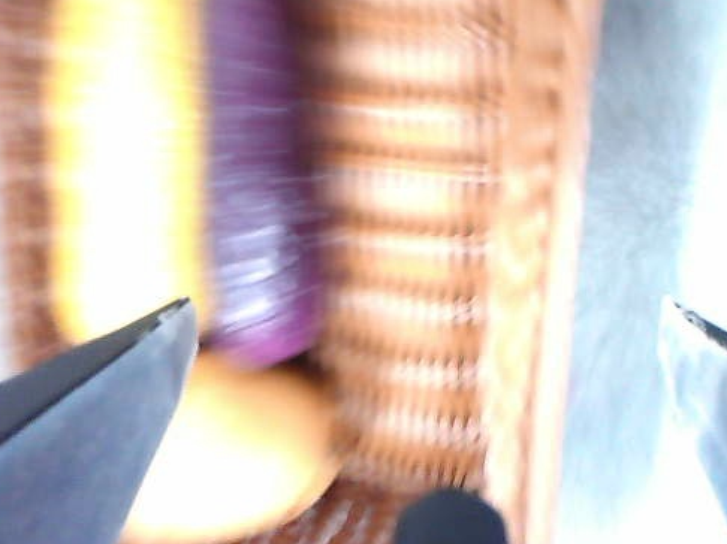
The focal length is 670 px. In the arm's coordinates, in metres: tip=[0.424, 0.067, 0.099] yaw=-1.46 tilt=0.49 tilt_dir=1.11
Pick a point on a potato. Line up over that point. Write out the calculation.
Potato: at (237, 458)
Going straight down, the gripper lands at: (543, 247)
Gap right in the image ≈ -0.012 m
Gap up in the image ≈ -0.010 m
Image right, in the arm's axes = (cos(yaw), sin(yaw)) = (cos(-1.46), sin(-1.46)) = (0.111, -0.994)
Image up, in the arm's axes = (-sin(yaw), cos(yaw)) = (0.994, 0.111)
Move = gap right × image right + gap up × image up = -0.012 × (0.111, -0.994) + (-0.010) × (0.994, 0.111) = (-0.011, 0.011) m
Goal = tip + move = (0.424, 0.067) + (-0.011, 0.011) = (0.413, 0.078) m
Length of the move = √((-0.011)² + 0.011²) = 0.016 m
Lined up before the move (within 0.02 m)? 0.016 < 0.02, so yes
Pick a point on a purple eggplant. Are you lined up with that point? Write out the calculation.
Purple eggplant: at (259, 129)
Going straight down, the gripper lands at: (543, 247)
Gap right in the image ≈ -0.072 m
Gap up in the image ≈ 0.034 m
Image right, in the arm's axes = (cos(yaw), sin(yaw)) = (cos(-1.46), sin(-1.46)) = (0.111, -0.994)
Image up, in the arm's axes = (-sin(yaw), cos(yaw)) = (0.994, 0.111)
Move = gap right × image right + gap up × image up = -0.072 × (0.111, -0.994) + 0.034 × (0.994, 0.111) = (0.026, 0.075) m
Goal = tip + move = (0.424, 0.067) + (0.026, 0.075) = (0.450, 0.142) m
Length of the move = √(0.026² + 0.075²) = 0.079 m
Lined up (within 0.02 m)? 0.079 ≥ 0.02, so no
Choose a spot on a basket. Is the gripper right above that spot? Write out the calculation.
Basket: at (431, 204)
Going straight down, the gripper lands at: (543, 247)
Gap right in the image ≈ -0.036 m
Gap up in the image ≈ 0.011 m
Image right, in the arm's axes = (cos(yaw), sin(yaw)) = (cos(-1.46), sin(-1.46)) = (0.111, -0.994)
Image up, in the arm's axes = (-sin(yaw), cos(yaw)) = (0.994, 0.111)
Move = gap right × image right + gap up × image up = -0.036 × (0.111, -0.994) + 0.011 × (0.994, 0.111) = (0.007, 0.037) m
Goal = tip + move = (0.424, 0.067) + (0.007, 0.037) = (0.431, 0.104) m
Length of the move = √(0.007² + 0.037²) = 0.038 m
Lined up (within 0.02 m)? 0.038 ≥ 0.02, so no
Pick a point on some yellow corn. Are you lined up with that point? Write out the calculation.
Yellow corn: at (124, 129)
Going straight down, the gripper lands at: (543, 247)
Gap right in the image ≈ -0.118 m
Gap up in the image ≈ 0.033 m
Image right, in the arm's axes = (cos(yaw), sin(yaw)) = (cos(-1.46), sin(-1.46)) = (0.111, -0.994)
Image up, in the arm's axes = (-sin(yaw), cos(yaw)) = (0.994, 0.111)
Move = gap right × image right + gap up × image up = -0.118 × (0.111, -0.994) + 0.033 × (0.994, 0.111) = (0.020, 0.121) m
Goal = tip + move = (0.424, 0.067) + (0.020, 0.121) = (0.444, 0.188) m
Length of the move = √(0.020² + 0.121²) = 0.123 m
Lined up (within 0.02 m)? 0.123 ≥ 0.02, so no
